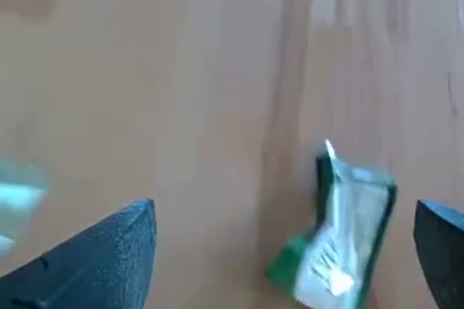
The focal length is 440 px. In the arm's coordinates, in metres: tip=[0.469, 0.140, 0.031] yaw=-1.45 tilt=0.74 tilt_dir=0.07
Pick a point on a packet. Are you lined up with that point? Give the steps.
Packet: at (341, 250)
Where the gripper would land if lowered straight down: (277, 238)
Offset right in the picture: about 0.020 m
Offset up in the picture: about -0.003 m
Picture right, in the arm's axes = (cos(yaw), sin(yaw)) = (cos(-1.45), sin(-1.45)) = (0.121, -0.993)
Picture up, in the arm's axes = (-sin(yaw), cos(yaw)) = (0.993, 0.121)
Move = offset right * picture right + offset up * picture up = 0.020 * (0.121, -0.993) + (-0.003) * (0.993, 0.121) = (-0.001, -0.020) m
Target = tip + move = (0.469, 0.140) + (-0.001, -0.020) = (0.468, 0.120) m
Length of the move = sqrt((-0.001)^2 + (-0.020)^2) = 0.02002 m
Lined up (within 0.02 m)? 0.02002 >= 0.02, so no
